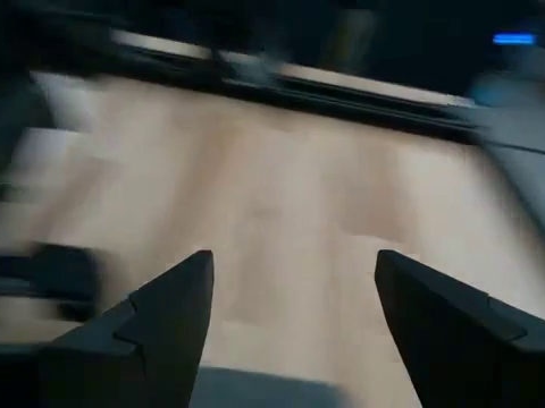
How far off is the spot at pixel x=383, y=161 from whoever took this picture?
0.437 metres.
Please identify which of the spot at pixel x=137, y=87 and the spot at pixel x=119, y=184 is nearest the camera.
The spot at pixel x=119, y=184.
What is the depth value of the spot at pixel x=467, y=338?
0.067 metres.
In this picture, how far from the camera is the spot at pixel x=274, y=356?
0.222 metres.
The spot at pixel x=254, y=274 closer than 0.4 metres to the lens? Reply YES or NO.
YES.
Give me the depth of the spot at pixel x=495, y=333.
0.061 metres.
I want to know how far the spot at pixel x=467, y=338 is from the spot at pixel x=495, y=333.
0.007 metres.
